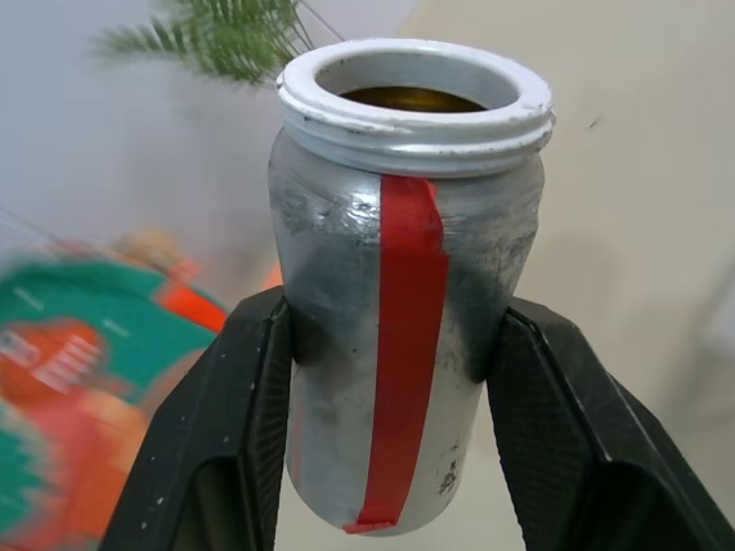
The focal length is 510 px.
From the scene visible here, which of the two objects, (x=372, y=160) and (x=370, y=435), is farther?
(x=370, y=435)

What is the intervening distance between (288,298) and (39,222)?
55.7cm

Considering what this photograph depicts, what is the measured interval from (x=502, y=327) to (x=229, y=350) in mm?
45

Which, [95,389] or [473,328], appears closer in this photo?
[473,328]

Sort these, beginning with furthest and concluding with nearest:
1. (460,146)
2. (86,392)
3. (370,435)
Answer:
(86,392)
(370,435)
(460,146)

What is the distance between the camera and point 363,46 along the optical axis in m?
0.08

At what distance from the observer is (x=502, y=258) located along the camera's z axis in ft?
0.24

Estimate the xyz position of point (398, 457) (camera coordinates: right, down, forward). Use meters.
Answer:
(0.006, 0.033, 0.093)

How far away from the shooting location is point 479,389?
95mm

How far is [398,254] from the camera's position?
0.07 metres

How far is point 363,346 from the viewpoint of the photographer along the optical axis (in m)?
0.08

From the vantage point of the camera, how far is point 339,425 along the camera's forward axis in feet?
0.30

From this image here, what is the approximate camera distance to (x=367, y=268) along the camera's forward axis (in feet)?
0.23

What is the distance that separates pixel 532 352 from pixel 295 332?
3.9 cm

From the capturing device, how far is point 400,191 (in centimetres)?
6.6

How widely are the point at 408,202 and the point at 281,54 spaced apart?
1.418ft

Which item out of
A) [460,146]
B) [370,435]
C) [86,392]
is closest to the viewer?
[460,146]

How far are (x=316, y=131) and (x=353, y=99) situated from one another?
0.077 ft

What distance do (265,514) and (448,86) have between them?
7.2 centimetres

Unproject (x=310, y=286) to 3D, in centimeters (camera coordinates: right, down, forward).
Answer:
(-0.9, 0.2, 7.8)

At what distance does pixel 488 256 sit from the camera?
7.2 centimetres

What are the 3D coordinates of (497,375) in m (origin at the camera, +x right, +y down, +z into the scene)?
(0.023, 0.017, 0.090)
